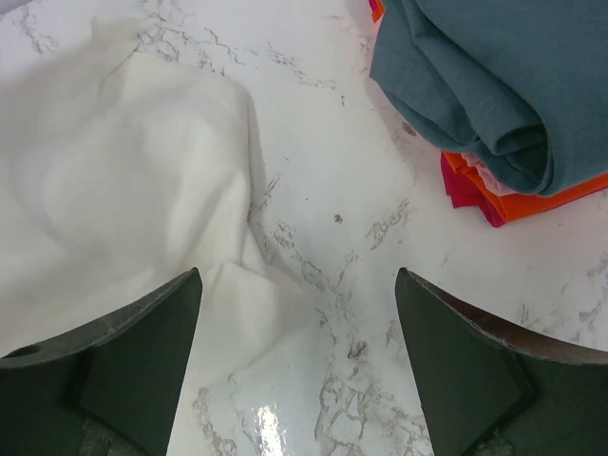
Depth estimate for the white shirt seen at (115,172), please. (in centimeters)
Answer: 31cm.
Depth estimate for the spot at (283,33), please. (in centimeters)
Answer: 32cm.
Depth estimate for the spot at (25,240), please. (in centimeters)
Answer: 31cm.
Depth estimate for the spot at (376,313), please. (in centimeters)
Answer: 22cm.
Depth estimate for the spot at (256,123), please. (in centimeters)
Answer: 29cm.
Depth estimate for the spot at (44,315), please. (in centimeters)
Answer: 28cm.
